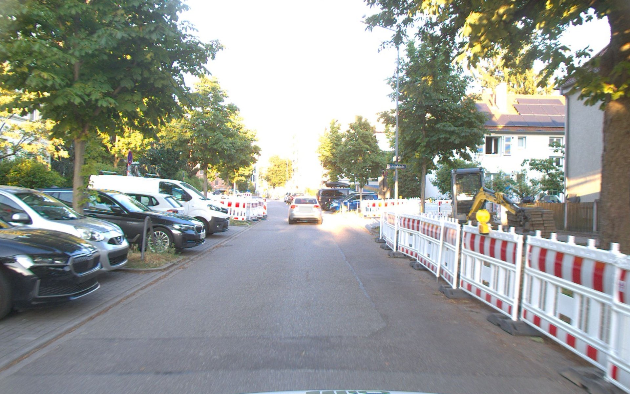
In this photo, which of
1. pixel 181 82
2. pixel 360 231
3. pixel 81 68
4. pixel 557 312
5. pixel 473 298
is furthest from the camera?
pixel 360 231

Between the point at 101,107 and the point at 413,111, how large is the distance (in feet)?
48.5

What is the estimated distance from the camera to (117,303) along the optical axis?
297 inches

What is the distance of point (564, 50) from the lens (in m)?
8.86

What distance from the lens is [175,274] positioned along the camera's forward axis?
403 inches

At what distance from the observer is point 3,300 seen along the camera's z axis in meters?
6.04

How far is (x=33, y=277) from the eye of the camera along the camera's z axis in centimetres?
606

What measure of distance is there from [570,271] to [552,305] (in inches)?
20.3

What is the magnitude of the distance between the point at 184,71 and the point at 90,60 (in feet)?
10.4

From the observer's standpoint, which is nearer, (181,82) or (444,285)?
(444,285)

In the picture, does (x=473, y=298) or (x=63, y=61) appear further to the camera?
(x=63, y=61)

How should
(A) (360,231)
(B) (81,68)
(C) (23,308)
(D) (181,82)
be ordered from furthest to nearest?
1. (A) (360,231)
2. (D) (181,82)
3. (B) (81,68)
4. (C) (23,308)

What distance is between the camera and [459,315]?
7000 millimetres

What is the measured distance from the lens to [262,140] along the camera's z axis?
3973 cm

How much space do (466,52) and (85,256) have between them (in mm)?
6275

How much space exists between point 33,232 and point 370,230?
58.2 ft

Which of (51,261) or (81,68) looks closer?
(51,261)

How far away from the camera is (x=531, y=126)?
3868cm

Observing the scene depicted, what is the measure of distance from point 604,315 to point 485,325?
6.13 feet

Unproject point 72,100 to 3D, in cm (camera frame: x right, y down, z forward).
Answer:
(-454, -162, 970)

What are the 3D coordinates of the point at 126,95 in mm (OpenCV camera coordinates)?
(-4094, -1990, 11220)

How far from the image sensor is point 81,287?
6664 mm

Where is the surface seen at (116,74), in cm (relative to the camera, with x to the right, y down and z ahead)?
(-417, -233, 1089)
